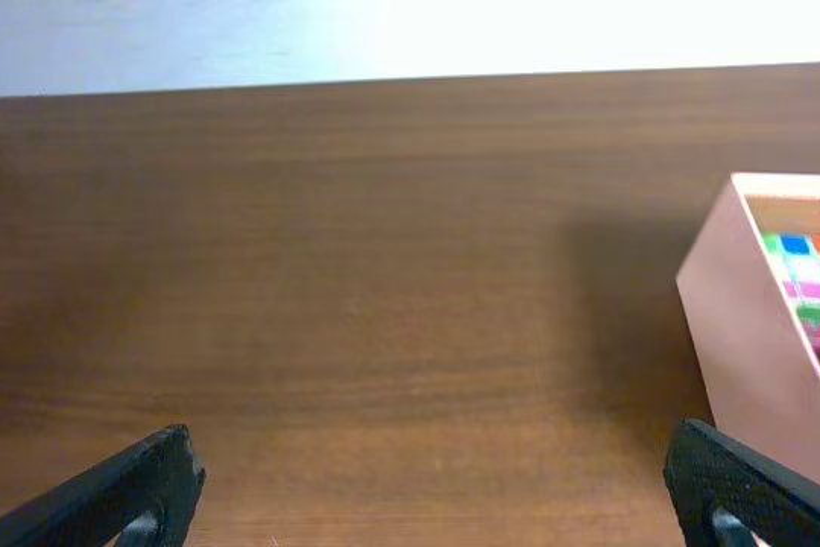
Query: The container located at (x=740, y=342): how far in front of the fingers, along the direction the hand points?
Result: 16.7 cm
Query: In which direction and by how much should the end effector translate sideways to align with the container located at (x=740, y=342)?
Result: right: 17.5 cm
Query: Is the cube located at (x=816, y=284) beyond where the jaws end up after a 30 cm advance along their pointing direction?
Result: no
Query: Looking at the image, how far left or right of the fingertips is the cube located at (x=816, y=284)?
Result: right: 23.1 cm
